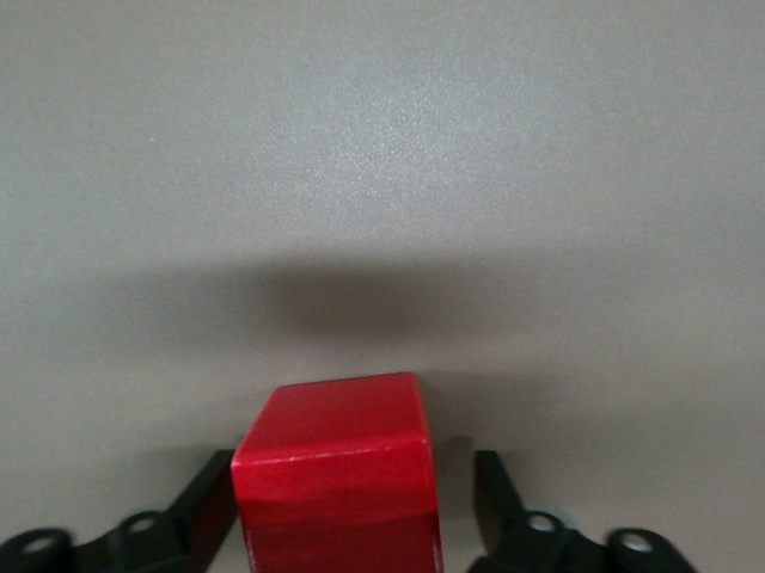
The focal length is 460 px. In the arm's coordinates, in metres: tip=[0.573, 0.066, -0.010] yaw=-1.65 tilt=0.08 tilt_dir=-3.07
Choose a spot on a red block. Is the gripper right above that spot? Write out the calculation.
Red block: pixel (335, 464)
Spot straight below the gripper: (357, 466)
Offset right in the picture ≈ -0.002 m
Offset up in the picture ≈ 0.027 m
Picture right, in the arm's axes = (cos(yaw), sin(yaw)) = (cos(-1.65), sin(-1.65)) = (-0.079, -0.997)
Picture up, in the arm's axes = (-sin(yaw), cos(yaw)) = (0.997, -0.079)
Move = offset right × picture right + offset up × picture up = -0.002 × (-0.079, -0.997) + 0.027 × (0.997, -0.079) = (0.027, 0.000) m
Goal = tip + move = (0.573, 0.066) + (0.027, 0.000) = (0.600, 0.066) m
Length of the move = √(0.027² + 0.000²) = 0.027 m
Lined up (within 0.02 m)? 0.027 ≥ 0.02, so no
